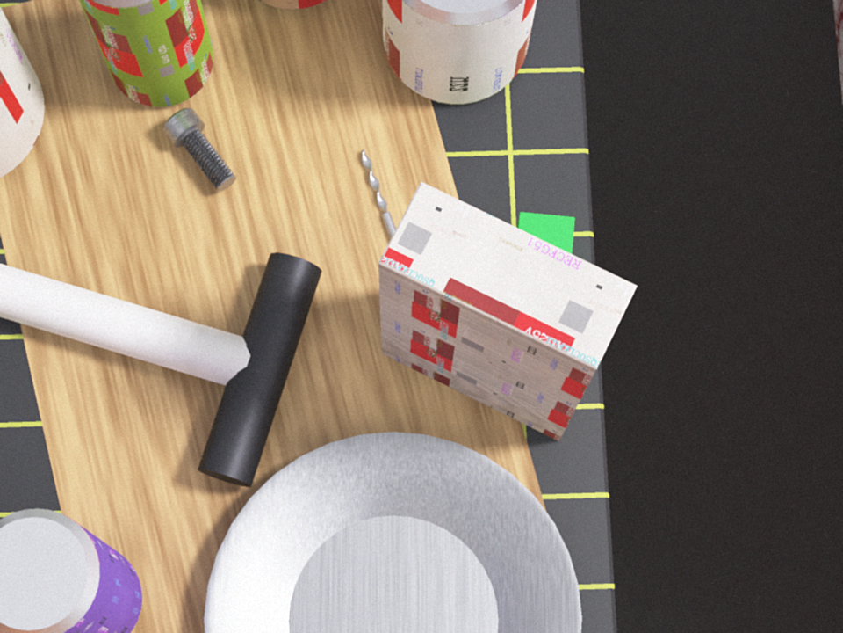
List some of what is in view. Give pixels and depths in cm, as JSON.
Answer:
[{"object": "hammer", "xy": [190, 347], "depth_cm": 85.9}, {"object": "bolt", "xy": [198, 147], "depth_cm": 89.5}]

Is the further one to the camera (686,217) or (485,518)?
(686,217)

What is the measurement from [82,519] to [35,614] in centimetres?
14.5

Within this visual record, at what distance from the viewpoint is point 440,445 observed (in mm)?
857

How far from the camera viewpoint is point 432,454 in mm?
858

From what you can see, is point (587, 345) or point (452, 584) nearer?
point (587, 345)

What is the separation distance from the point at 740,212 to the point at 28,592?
1.145 m

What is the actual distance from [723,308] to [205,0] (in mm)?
906

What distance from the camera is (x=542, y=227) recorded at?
34.43 inches

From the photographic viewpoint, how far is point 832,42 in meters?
1.791

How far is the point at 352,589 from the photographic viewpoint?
85.5cm

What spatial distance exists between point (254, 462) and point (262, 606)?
2.65 inches

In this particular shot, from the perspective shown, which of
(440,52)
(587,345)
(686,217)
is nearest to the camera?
(587,345)

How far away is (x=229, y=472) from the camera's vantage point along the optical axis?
84.5 centimetres

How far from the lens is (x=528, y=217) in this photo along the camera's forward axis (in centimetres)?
87.6

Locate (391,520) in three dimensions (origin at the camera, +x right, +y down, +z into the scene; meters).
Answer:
(-0.014, 0.097, 0.863)

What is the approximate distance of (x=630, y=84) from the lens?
1.778 m

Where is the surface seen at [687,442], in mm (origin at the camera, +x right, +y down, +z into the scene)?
(248, 118, 1696)
